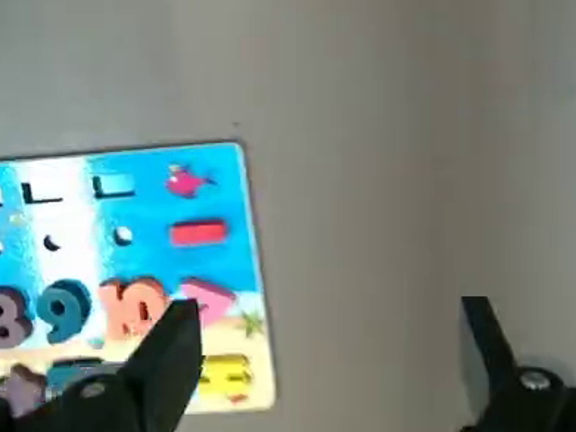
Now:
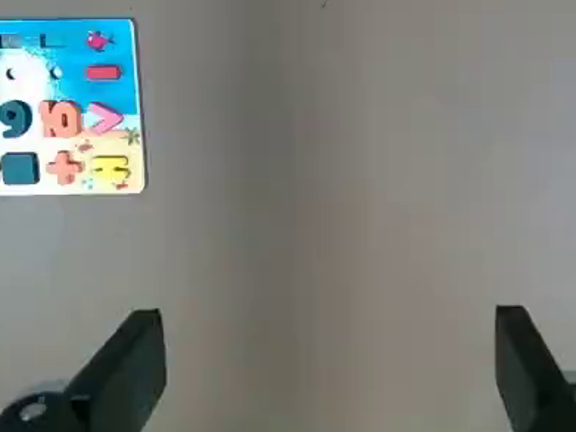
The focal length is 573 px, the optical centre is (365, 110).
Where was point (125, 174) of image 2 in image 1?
[245, 382]
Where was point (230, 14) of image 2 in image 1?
[403, 122]
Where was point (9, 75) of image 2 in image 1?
[49, 245]
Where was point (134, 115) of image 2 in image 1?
[253, 292]
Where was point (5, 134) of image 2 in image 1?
[50, 337]
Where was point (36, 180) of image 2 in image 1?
hidden
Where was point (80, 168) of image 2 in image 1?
hidden
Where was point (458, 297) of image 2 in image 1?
out of view
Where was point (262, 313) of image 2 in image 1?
out of view
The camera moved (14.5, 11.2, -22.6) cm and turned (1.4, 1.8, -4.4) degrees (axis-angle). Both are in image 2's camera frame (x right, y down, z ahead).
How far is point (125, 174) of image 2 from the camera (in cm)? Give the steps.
Same point in image 1: (245, 382)
Lens distortion: small
Without the rotation = (245, 382) rotated by (-1.4, -1.8, 4.4) degrees = (203, 391)
Disparity in y = 391 - 174 = 217 px
Pixels from centre = 391 - 110 = 281 px
Depth = (focal length * move down - pixels from centre * move ahead) / disparity = (573 * 11.2 - 281 * (-22.6)) / 217 = (6417.6 - (-6350.6)) / 217 = 12768.2 / 217 = 58.8 cm
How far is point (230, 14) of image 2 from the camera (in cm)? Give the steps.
Same point in image 1: (403, 122)
Lens distortion: small
Without the rotation = (403, 122) rotated by (-1.4, -1.8, 4.4) degrees = (383, 138)
Disparity in x = 383 - 230 = 153 px
Pixels from centre = 383 - 365 = 18 px
Depth = (focal length * move right - pixels from centre * move ahead) / disparity = (573 * 14.5 - 18 * (-22.6)) / 153 = (8308.5 - (-406.8)) / 153 = 8715.3 / 153 = 57.0 cm
